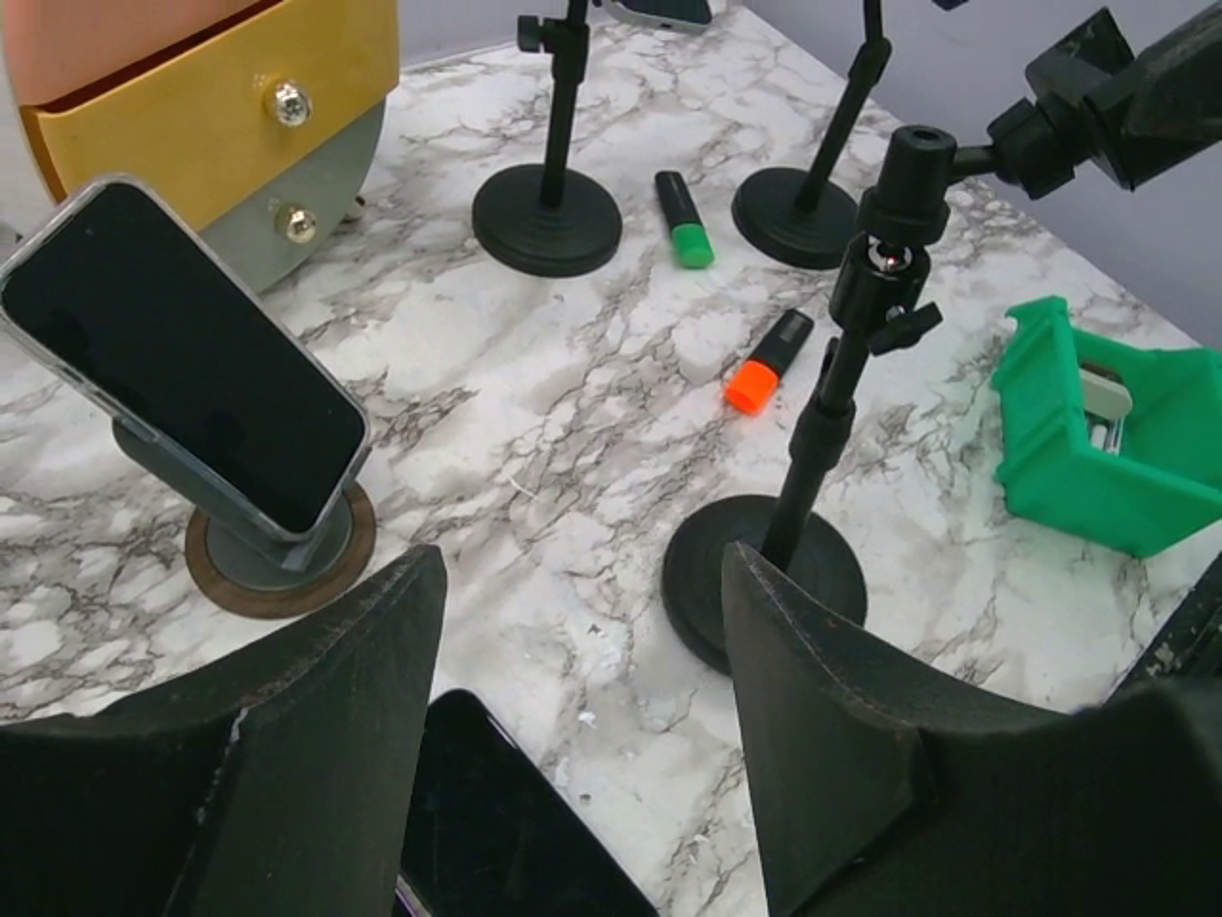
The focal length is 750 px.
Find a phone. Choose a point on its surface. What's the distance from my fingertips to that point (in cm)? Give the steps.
Where the fingertips would meet: at (583, 563), depth ~ 14.9 cm
Phone: at (117, 297), depth ~ 26.7 cm
Forward = object depth - fingertip depth = 26.7 - 14.9 = 11.8 cm
Right of the fingertips ~ -17.3 cm
Down from the fingertips ~ -8.0 cm
Straight-line distance = sqrt(forward**2 + right**2 + down**2) = sqrt(11.8**2 + (-17.3)**2 + (-8.0)**2) = 22.4 cm
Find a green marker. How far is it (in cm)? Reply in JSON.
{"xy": [690, 237], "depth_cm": 56.6}
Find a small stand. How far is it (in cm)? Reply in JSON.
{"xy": [545, 218], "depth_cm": 54.1}
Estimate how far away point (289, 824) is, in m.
0.08
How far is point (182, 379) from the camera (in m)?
0.29
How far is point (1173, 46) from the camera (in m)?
0.17
